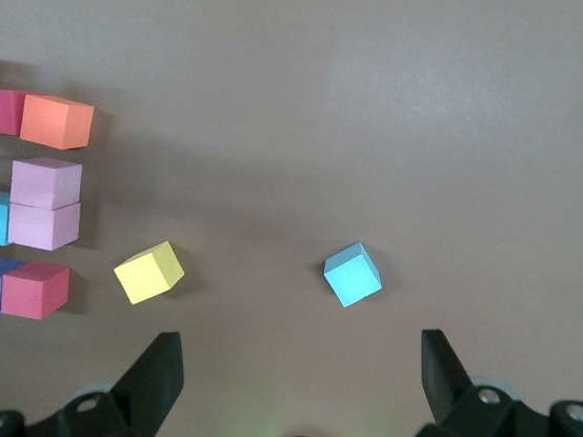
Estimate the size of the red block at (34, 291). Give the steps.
True span: about 8.4 cm
Edge pixels: (33, 318), (36, 262)
Span in the image = sqrt((36 - 33)^2 + (318 - 262)^2) = 56 px
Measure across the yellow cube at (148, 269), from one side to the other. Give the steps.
True span: about 6.4 cm
Edge pixels: (140, 253), (159, 293)
Span in the image = sqrt((159 - 140)^2 + (293 - 253)^2) = 44 px
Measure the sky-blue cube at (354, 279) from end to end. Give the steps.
True span: about 7.2 cm
Edge pixels: (340, 253), (364, 297)
Span in the image = sqrt((364 - 340)^2 + (297 - 253)^2) = 50 px
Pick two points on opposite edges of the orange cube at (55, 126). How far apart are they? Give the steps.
True span: about 6.8 cm
Edge pixels: (52, 146), (60, 97)
Span in the image = sqrt((60 - 52)^2 + (146 - 97)^2) = 50 px
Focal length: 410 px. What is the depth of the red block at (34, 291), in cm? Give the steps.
Depth = focal length * true span / span in the image = 410 * 8.4 / 56 = 61.5 cm
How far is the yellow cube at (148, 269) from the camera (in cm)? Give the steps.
Depth = focal length * true span / span in the image = 410 * 6.4 / 44 = 59.6 cm
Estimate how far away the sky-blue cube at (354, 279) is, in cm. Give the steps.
Depth = focal length * true span / span in the image = 410 * 7.2 / 50 = 59.0 cm
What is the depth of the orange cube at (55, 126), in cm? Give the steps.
Depth = focal length * true span / span in the image = 410 * 6.8 / 50 = 55.8 cm
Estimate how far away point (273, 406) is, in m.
0.68
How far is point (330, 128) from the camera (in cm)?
59.6
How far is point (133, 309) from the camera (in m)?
0.66
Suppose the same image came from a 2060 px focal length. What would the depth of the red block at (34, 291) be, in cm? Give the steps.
Depth = focal length * true span / span in the image = 2060 * 8.4 / 56 = 309.0 cm
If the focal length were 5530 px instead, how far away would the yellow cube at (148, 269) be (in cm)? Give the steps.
Depth = focal length * true span / span in the image = 5530 * 6.4 / 44 = 804.4 cm
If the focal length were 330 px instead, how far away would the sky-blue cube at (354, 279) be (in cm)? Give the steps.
Depth = focal length * true span / span in the image = 330 * 7.2 / 50 = 47.5 cm
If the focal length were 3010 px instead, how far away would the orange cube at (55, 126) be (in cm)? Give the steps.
Depth = focal length * true span / span in the image = 3010 * 6.8 / 50 = 409.4 cm
